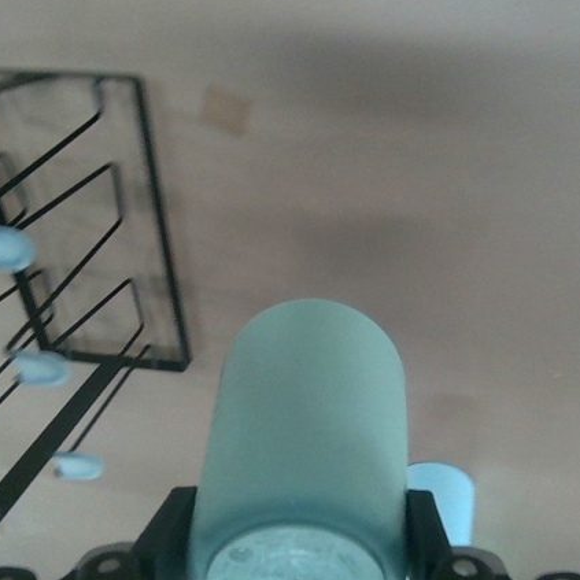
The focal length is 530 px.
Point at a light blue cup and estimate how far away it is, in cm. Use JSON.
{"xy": [299, 562], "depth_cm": 12.7}
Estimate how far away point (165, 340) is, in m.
0.442
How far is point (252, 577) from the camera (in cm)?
12.9
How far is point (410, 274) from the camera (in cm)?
37.7
